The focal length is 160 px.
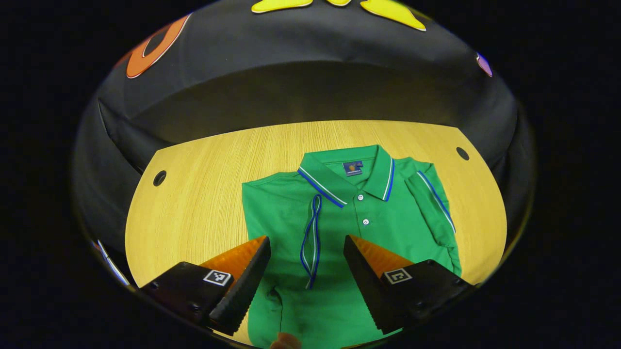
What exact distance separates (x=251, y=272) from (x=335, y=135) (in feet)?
0.98

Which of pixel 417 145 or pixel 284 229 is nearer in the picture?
pixel 284 229

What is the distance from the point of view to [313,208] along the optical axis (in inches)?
7.98

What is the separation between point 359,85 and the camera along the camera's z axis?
24.2 centimetres

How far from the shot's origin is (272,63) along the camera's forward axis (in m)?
0.19

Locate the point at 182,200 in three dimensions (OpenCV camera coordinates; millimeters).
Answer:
(-254, 50, 232)

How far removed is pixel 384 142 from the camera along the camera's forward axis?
287mm

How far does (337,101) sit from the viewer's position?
28.0 centimetres

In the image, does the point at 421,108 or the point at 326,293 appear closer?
the point at 326,293

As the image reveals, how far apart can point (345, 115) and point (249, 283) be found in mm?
363

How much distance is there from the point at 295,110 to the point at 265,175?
17.0 centimetres

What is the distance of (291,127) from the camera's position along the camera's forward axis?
12.95 inches

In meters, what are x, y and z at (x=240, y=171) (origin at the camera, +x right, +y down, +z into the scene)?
(-0.124, -0.016, 0.265)

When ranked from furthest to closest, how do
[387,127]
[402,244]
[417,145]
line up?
[387,127] > [417,145] > [402,244]

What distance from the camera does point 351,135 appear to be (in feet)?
0.99

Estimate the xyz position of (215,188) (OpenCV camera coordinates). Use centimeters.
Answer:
(-16.9, 2.0, 24.5)

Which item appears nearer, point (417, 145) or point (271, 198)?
point (271, 198)

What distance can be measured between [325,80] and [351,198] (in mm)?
242

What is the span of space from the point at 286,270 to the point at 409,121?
1.488 ft

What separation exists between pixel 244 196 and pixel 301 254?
0.13 metres

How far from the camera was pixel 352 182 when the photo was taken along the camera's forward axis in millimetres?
227

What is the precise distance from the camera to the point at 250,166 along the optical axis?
271 millimetres

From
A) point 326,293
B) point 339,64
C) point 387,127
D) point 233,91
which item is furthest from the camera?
point 387,127
